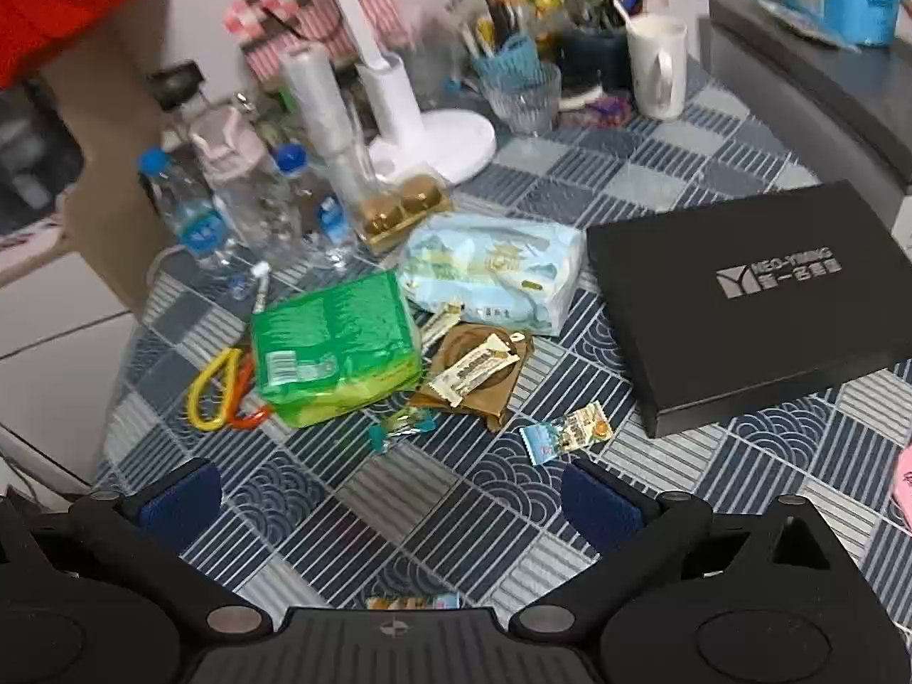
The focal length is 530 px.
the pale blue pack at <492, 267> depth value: 0.44 m
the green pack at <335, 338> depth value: 0.44 m
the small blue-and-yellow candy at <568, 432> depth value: 0.37 m
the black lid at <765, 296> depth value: 0.35 m
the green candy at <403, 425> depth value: 0.41 m
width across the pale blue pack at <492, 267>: 0.09 m
